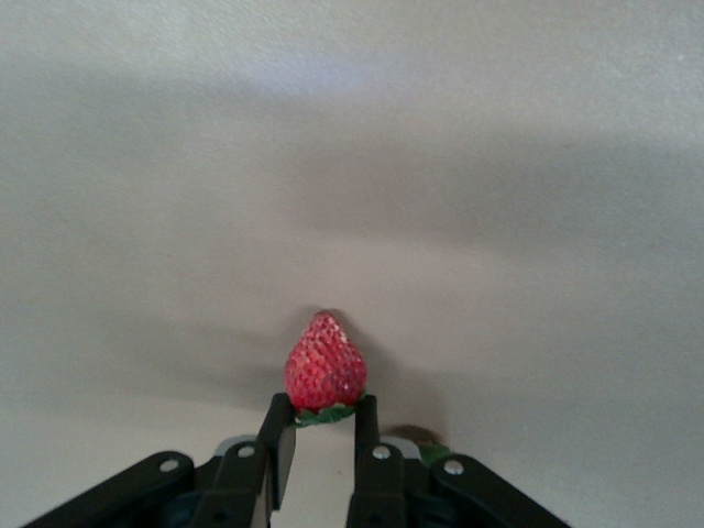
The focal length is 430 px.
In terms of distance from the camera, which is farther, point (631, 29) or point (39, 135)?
point (39, 135)

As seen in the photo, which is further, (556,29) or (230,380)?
(230,380)

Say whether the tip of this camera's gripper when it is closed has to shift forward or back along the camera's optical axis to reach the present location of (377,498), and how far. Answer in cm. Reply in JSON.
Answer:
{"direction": "back", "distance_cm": 7.1}

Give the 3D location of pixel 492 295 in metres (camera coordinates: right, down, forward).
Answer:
(0.049, 0.011, 0.152)

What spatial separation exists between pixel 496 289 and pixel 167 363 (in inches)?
5.22

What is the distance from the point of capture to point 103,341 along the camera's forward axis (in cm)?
17.2

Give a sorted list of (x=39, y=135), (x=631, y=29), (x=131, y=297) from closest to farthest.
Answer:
(x=631, y=29) → (x=39, y=135) → (x=131, y=297)

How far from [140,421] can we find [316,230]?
0.397ft

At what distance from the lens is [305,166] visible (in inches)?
5.52

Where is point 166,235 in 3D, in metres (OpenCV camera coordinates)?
(-0.068, -0.011, 0.153)

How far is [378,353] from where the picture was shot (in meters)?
0.164

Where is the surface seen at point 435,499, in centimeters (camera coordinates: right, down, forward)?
(2.0, 5.8, 10.5)

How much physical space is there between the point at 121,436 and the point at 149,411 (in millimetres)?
21

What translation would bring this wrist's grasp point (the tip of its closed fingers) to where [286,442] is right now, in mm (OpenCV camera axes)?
(-12, 0, -21)

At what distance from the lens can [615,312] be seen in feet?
0.493

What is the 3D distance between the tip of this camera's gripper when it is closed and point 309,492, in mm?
53

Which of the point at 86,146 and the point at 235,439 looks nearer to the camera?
the point at 86,146

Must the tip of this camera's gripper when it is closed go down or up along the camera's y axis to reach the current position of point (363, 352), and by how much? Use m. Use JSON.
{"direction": "up", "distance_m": 0.026}

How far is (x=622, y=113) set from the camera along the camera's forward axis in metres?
0.127

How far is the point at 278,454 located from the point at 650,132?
14.9cm

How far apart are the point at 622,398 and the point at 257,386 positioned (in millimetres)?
143

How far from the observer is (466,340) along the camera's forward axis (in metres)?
0.159

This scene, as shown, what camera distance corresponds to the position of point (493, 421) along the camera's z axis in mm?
171

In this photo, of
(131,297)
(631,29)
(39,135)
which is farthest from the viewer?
(131,297)

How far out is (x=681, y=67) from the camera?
0.398 feet

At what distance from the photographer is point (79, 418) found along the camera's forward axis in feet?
0.617
